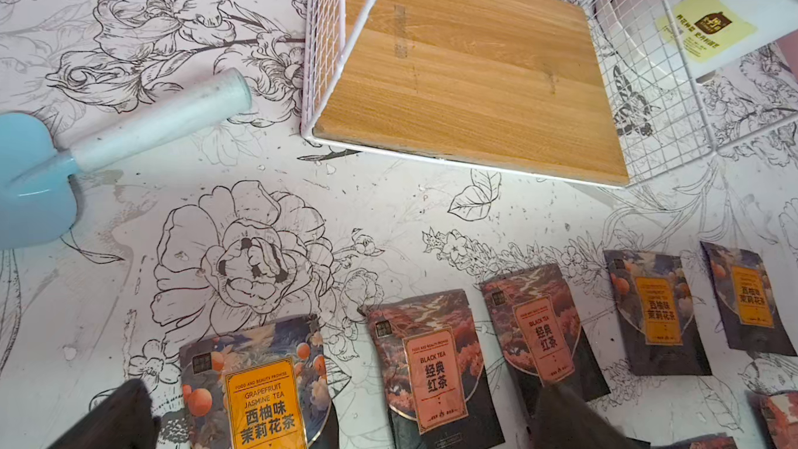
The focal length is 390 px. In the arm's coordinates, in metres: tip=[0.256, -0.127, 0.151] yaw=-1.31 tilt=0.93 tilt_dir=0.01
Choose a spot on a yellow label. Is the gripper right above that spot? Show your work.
Yellow label: pixel (268, 427)
Going straight down, the gripper lands at: (265, 385)
Offset right in the picture ≈ 0.003 m
Offset up in the picture ≈ -0.018 m
Picture right, in the arm's axes = (cos(yaw), sin(yaw)) = (cos(-1.31), sin(-1.31)) = (0.258, -0.966)
Picture up, in the arm's axes = (-sin(yaw), cos(yaw)) = (0.966, 0.258)
Move = offset right × picture right + offset up × picture up = 0.003 × (0.258, -0.966) + (-0.018) × (0.966, 0.258) = (-0.017, -0.008) m
New position = tip + move = (0.256, -0.127) + (-0.017, -0.008) = (0.239, -0.135) m
Length of the move = √((-0.017)² + (-0.008)²) = 0.019 m
Lined up (within 0.02 m)? 0.019 < 0.02, so yes
